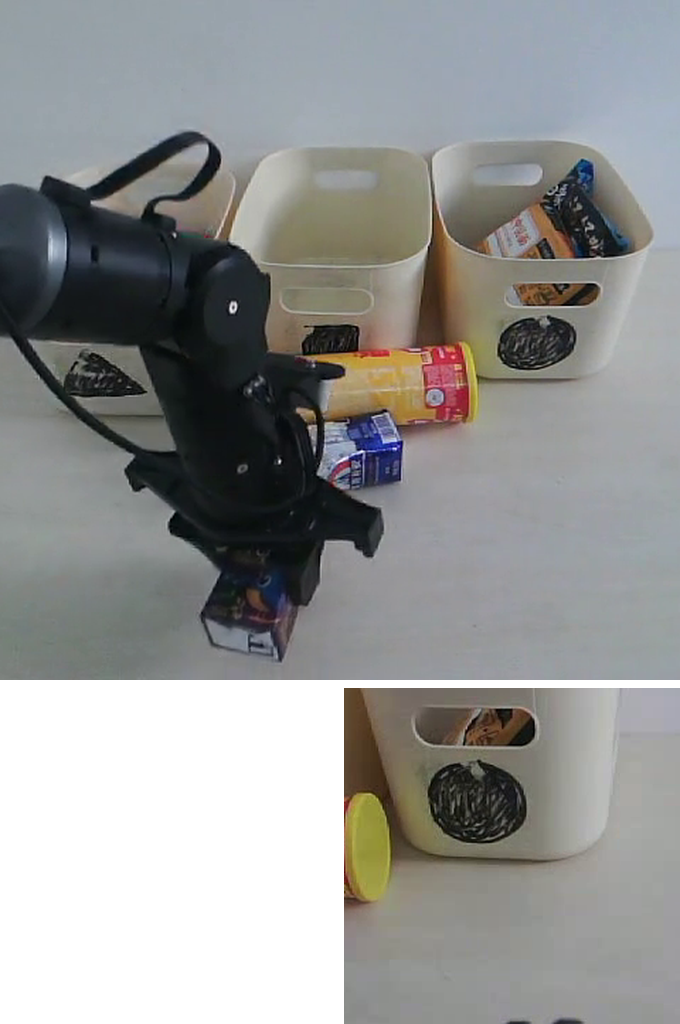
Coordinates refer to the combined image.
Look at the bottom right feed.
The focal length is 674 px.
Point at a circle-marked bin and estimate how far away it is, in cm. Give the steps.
Location: (528, 793)
Opposite edges: (372, 723), (616, 723)
Span in the image = 616 - 372 = 244 px
True span: about 16.1 cm
Depth = focal length * true span / span in the image = 674 * 16.1 / 244 = 44.5 cm
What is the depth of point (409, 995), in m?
0.38
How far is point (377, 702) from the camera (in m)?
0.43
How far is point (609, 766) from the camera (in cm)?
48.0
